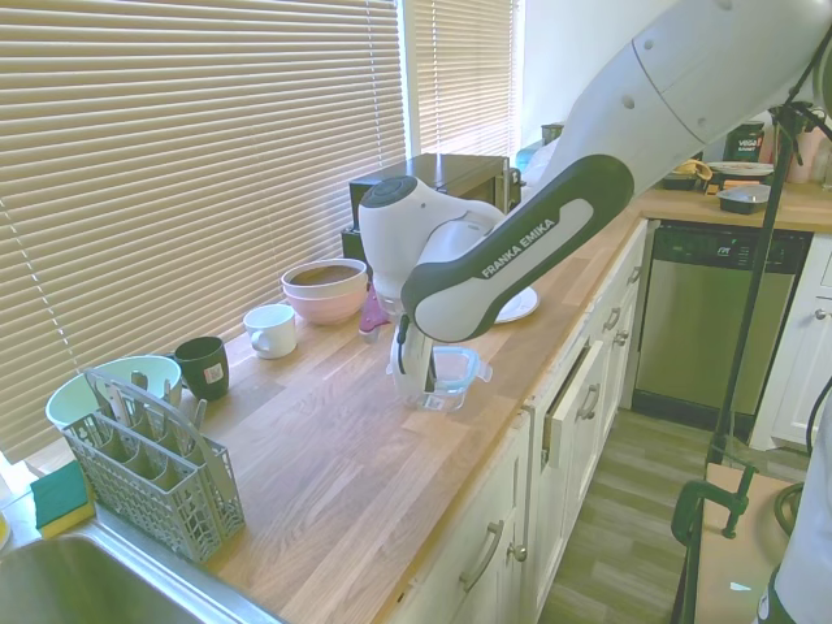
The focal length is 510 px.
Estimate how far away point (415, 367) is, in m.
0.64
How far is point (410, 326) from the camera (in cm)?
66.0
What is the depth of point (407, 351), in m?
0.63
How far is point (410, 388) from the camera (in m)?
0.66
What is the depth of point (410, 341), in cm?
64.1
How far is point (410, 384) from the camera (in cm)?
65.1
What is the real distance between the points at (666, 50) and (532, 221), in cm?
15.5
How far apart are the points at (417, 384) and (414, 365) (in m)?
0.03
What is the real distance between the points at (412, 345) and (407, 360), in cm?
2.1
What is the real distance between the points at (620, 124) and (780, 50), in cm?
10.6
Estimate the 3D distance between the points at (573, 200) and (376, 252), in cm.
24.7
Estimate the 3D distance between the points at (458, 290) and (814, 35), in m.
0.32
